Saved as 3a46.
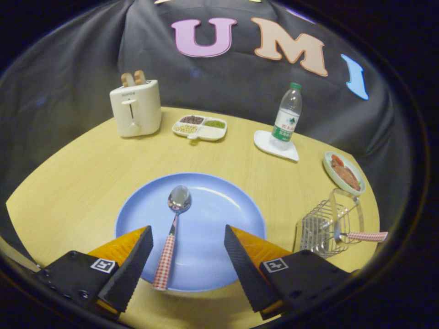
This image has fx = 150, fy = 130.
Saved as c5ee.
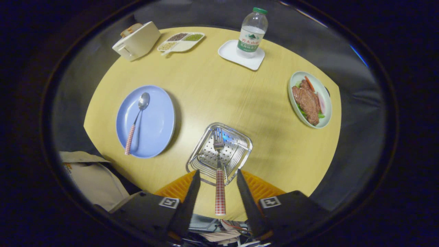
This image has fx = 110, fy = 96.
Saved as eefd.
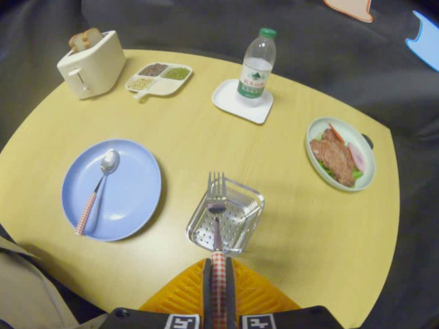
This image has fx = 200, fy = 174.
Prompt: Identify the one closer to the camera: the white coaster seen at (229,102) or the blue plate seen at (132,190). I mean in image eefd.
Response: blue plate

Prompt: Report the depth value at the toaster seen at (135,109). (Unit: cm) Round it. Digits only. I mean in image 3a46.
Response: 33

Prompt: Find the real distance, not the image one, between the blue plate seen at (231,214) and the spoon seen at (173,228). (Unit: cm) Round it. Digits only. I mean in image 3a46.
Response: 9

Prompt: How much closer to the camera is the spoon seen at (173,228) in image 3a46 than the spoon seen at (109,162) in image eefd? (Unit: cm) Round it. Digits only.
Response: 18

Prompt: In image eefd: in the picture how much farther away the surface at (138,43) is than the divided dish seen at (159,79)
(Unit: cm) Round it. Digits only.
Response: 14

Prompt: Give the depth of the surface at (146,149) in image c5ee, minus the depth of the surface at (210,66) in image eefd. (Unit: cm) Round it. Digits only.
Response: -30

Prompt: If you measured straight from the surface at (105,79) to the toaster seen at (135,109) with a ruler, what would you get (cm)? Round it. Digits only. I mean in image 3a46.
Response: 57

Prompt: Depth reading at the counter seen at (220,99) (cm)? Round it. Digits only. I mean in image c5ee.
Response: 28

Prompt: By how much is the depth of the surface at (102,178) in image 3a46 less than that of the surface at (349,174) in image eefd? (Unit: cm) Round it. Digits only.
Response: 11

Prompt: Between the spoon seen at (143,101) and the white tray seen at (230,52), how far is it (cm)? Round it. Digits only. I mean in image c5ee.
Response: 32

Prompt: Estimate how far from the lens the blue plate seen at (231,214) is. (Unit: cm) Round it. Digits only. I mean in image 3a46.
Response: 22

